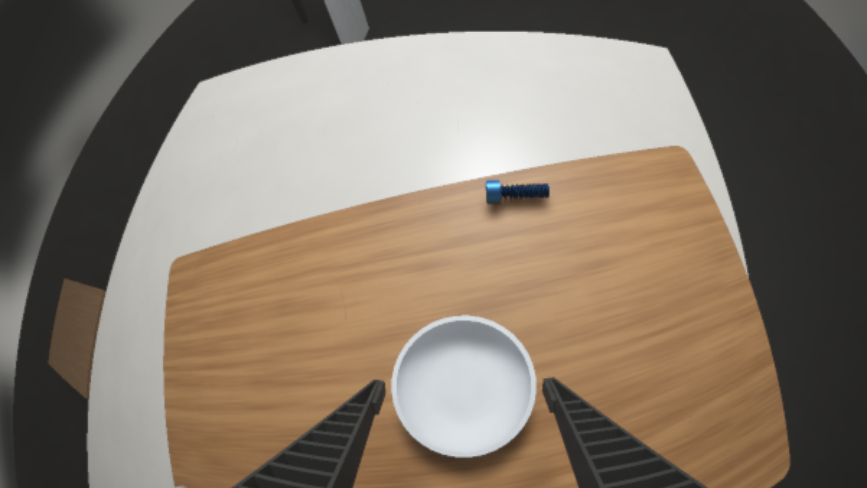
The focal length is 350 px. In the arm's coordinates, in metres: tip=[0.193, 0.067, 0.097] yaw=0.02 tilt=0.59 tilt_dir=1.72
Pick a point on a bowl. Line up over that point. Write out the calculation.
Bowl: at (463, 386)
Spot straight below the gripper: (472, 387)
Gap right in the picture ≈ -0.006 m
Gap up in the picture ≈ 0.001 m
Picture right, in the arm's axes = (cos(yaw), sin(yaw)) = (cos(0.02), sin(0.02)) = (1.000, 0.020)
Picture up, in the arm's axes = (-sin(yaw), cos(yaw)) = (-0.020, 1.000)
Move = gap right × picture right + gap up × picture up = -0.006 × (1.000, 0.020) + 0.001 × (-0.020, 1.000) = (-0.006, 0.001) m
New position = tip + move = (0.193, 0.067) + (-0.006, 0.001) = (0.187, 0.068) m
Length of the move = √((-0.006)² + 0.001²) = 0.006 m
Lined up before moving (within 0.02 m)? 0.006 < 0.02, so yes
